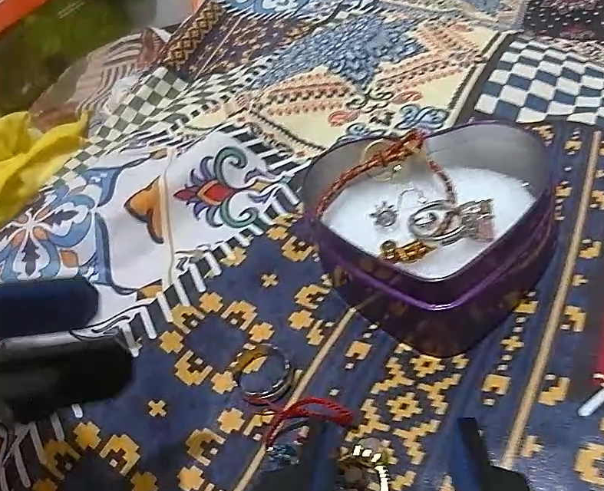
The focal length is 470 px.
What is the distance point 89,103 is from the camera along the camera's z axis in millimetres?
937

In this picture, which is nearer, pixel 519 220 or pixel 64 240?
pixel 519 220

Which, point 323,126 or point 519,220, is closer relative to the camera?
point 519,220

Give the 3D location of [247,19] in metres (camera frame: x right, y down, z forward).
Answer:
(-0.077, -0.281, 0.542)

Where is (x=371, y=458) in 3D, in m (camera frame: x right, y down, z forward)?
(0.019, 0.061, 0.125)

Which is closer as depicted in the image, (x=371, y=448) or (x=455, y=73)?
(x=371, y=448)

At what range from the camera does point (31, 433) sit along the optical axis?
5.12 inches

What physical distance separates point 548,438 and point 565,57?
27.8 centimetres

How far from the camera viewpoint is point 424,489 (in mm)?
115

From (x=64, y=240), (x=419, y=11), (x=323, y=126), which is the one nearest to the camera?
(x=64, y=240)

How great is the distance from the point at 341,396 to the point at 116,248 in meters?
0.13

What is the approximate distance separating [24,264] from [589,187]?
0.876 ft

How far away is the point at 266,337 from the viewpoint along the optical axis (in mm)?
176

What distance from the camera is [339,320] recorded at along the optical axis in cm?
17.4

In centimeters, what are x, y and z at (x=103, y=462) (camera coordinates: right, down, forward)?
(-6.8, 6.7, 13.5)

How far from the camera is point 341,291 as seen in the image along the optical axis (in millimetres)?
180

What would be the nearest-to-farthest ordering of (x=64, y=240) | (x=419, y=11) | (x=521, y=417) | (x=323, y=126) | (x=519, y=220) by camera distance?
(x=521, y=417), (x=519, y=220), (x=64, y=240), (x=323, y=126), (x=419, y=11)

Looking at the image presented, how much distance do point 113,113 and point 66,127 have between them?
0.18 m

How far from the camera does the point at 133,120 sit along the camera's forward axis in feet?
1.59

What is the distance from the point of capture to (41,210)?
21.8 centimetres

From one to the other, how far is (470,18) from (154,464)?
531mm

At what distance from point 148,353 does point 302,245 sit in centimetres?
8.4

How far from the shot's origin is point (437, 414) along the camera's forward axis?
0.430ft
